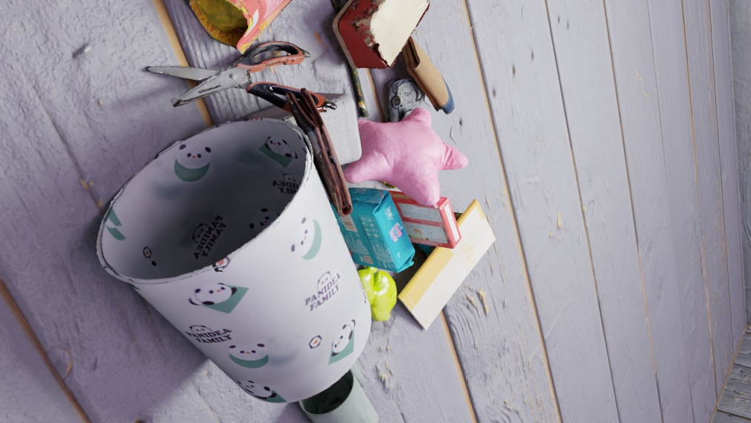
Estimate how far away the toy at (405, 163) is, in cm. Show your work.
Endpoints: (358, 130), (468, 163)
True size ≈ 16.0 cm
Size in pixels = √((468 − 358)² + (163 − 130)²) = 115 px
Focal length ≈ 680 px
Depth = focal length × true size / size in pixels = 680 × 16.0 / 115 = 94.6 cm
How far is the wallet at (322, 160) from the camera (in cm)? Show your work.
Endpoints: (298, 93), (349, 214)
True size ≈ 14.8 cm
Size in pixels = √((349 − 298)² + (214 − 93)²) = 131 px
Depth = focal length × true size / size in pixels = 680 × 14.8 / 131 = 76.8 cm
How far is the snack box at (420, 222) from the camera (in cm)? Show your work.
Endpoints: (388, 191), (456, 245)
True size ≈ 12.7 cm
Size in pixels = √((456 − 388)² + (245 − 191)²) = 87 px
Depth = focal length × true size / size in pixels = 680 × 12.7 / 87 = 99.3 cm
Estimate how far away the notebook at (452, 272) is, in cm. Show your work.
Endpoints: (485, 215), (410, 314)
True size ≈ 20.9 cm
Size in pixels = √((485 − 410)² + (314 − 215)²) = 124 px
Depth = focal length × true size / size in pixels = 680 × 20.9 / 124 = 114.6 cm
